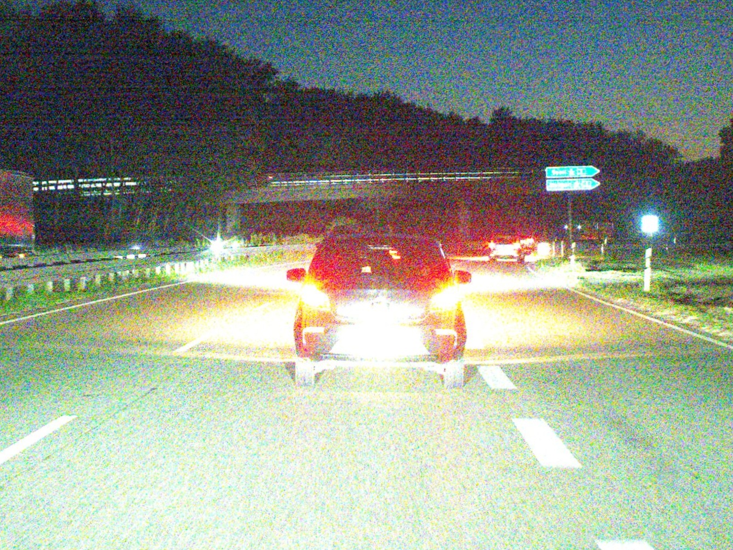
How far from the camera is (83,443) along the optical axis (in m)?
13.4

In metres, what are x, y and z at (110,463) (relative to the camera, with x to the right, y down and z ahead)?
(-1.64, 1.20, 12.24)

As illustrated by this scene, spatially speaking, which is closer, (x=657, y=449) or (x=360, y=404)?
(x=657, y=449)

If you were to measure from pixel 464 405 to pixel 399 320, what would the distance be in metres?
0.93

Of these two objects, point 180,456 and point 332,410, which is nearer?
point 180,456

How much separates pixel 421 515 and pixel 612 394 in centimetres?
782

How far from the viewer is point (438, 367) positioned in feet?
54.8

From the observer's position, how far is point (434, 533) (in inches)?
380

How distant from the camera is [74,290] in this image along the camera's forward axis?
127 feet

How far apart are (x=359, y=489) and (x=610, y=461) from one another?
7.33ft

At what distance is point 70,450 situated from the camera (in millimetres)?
12863

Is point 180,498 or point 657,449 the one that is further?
point 657,449

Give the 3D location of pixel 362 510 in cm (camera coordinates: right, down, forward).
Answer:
(-2, 128, 1041)

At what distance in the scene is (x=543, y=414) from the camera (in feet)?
52.3

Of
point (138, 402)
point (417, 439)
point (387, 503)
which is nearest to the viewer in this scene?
point (387, 503)

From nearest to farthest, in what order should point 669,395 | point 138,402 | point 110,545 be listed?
point 110,545, point 138,402, point 669,395

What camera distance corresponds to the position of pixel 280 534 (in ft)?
31.4

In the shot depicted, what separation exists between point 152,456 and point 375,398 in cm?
479

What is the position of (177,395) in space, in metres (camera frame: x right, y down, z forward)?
(-1.71, 1.08, 17.17)

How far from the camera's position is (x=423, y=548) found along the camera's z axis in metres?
9.13

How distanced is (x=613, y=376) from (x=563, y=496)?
29.7 feet

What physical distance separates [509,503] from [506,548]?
4.96 ft

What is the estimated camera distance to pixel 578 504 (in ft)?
35.3
